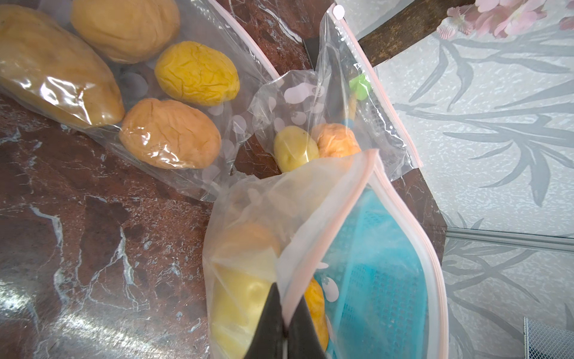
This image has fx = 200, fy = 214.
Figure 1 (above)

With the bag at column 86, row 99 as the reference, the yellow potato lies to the right in the picture.
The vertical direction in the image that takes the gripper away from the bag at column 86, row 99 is down.
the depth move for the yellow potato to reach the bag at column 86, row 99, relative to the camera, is closer
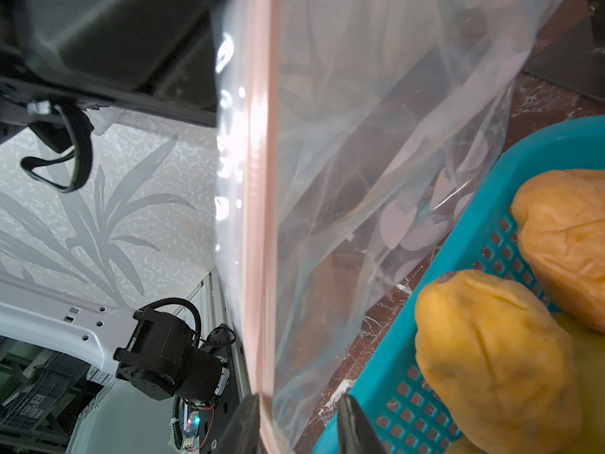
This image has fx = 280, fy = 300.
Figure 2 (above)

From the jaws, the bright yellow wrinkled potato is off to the right as seen in the photo.
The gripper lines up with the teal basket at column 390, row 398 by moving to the right.
